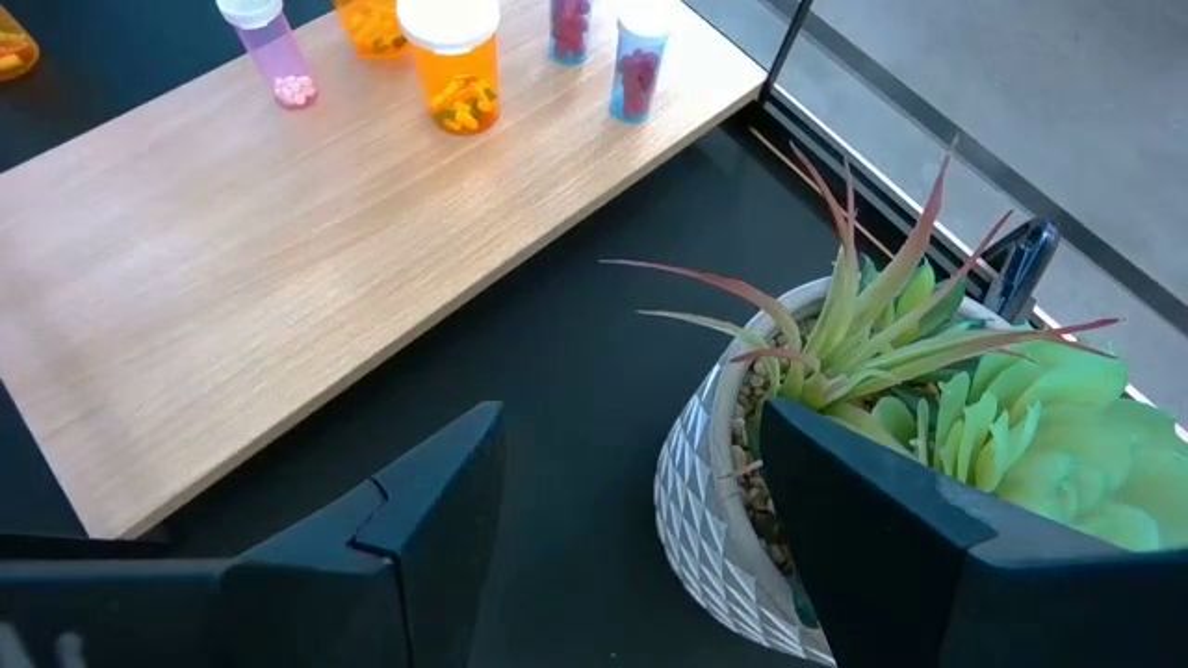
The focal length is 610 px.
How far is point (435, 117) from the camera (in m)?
0.321
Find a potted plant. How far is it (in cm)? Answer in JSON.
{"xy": [968, 390], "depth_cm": 16.8}
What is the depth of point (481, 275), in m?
0.293
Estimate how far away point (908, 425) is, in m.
0.166
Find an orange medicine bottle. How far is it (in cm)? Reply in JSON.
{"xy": [435, 28], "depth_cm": 26.1}
